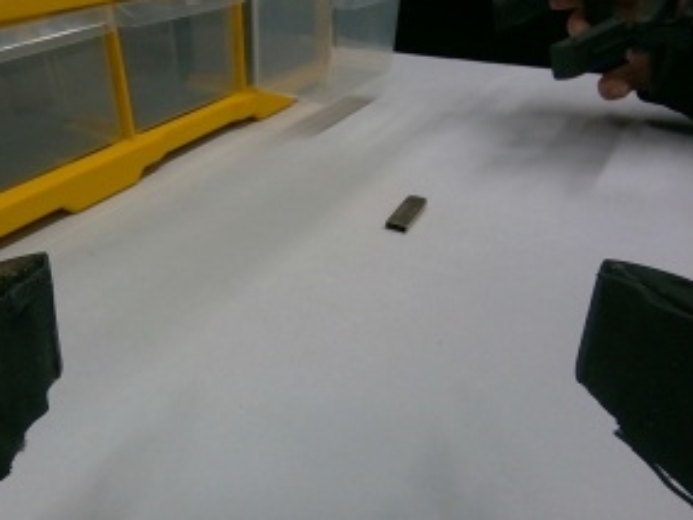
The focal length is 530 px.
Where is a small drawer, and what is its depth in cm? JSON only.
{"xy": [15, 86], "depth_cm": 27.2}
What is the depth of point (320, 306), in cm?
23.7
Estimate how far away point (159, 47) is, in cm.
34.5
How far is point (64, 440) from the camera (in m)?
0.180
